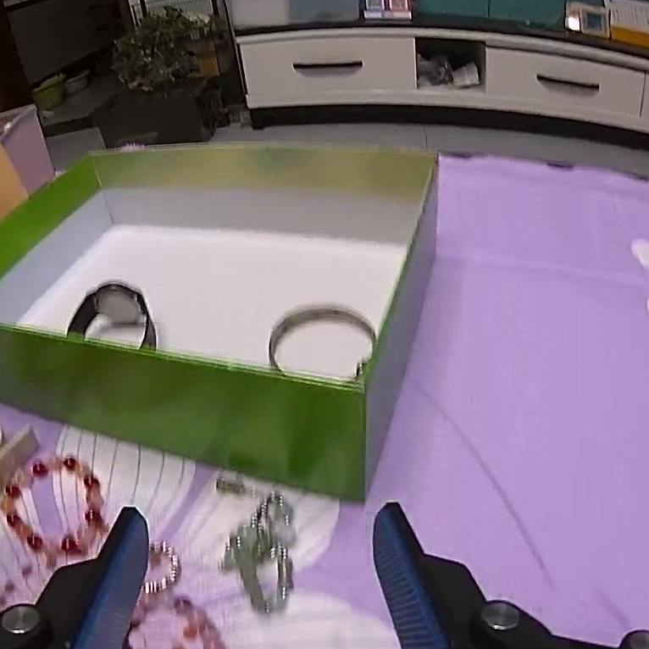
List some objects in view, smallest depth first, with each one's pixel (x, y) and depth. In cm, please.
metal bangle: [160, 553]; 21.6 cm
metal bangle: [296, 318]; 29.8 cm
black wristwatch: [122, 305]; 31.9 cm
potted plant: [165, 98]; 156.0 cm

